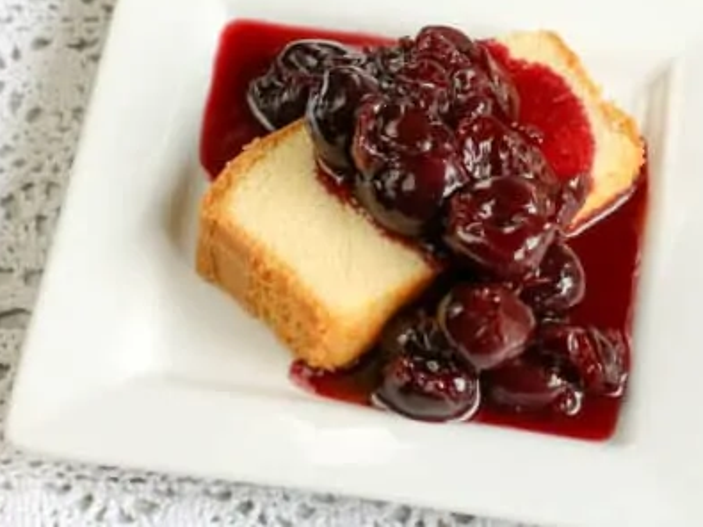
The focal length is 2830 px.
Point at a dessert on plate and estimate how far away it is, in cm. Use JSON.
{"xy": [428, 218], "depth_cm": 58.3}
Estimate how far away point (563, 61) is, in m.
0.63
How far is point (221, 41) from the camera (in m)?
0.65
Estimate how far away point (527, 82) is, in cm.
62.5
